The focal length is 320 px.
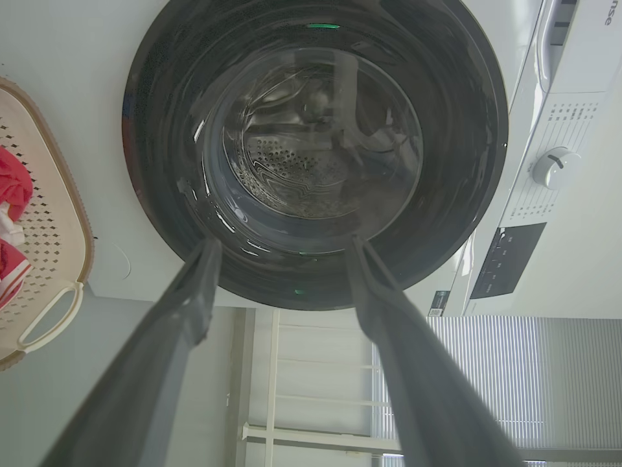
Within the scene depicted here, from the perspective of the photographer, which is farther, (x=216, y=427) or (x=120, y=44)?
(x=216, y=427)

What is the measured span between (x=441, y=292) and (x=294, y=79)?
1.431 feet

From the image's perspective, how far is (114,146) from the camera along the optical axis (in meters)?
0.45

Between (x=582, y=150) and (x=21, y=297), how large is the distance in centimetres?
80.5

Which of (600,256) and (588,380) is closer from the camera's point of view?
(600,256)

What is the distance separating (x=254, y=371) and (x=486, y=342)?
55.36 inches

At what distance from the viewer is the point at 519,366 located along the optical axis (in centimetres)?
184.9

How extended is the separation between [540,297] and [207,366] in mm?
1291

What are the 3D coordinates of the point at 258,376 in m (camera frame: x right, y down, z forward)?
(-0.333, 0.902, 2.016)

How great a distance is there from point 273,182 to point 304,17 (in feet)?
0.80

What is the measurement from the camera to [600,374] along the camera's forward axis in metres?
1.79

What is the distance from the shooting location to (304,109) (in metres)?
0.45

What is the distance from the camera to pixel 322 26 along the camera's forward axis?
34.8cm

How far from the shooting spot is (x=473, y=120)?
0.38 meters

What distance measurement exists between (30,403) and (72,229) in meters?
0.34

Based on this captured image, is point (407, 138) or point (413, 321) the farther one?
point (407, 138)

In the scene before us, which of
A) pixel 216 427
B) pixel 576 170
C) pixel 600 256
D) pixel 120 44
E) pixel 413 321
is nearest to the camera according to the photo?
pixel 413 321

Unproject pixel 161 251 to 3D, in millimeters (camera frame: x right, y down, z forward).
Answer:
(-266, 32, 554)

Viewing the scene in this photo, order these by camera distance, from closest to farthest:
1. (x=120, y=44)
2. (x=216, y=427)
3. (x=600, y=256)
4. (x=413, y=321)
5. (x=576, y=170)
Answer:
(x=413, y=321) → (x=120, y=44) → (x=576, y=170) → (x=600, y=256) → (x=216, y=427)

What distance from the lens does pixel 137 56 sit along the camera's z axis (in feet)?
1.15

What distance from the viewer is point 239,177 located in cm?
51.3

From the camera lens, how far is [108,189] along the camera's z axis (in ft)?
1.60

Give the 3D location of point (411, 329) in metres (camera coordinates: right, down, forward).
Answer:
(0.022, 0.022, 0.073)
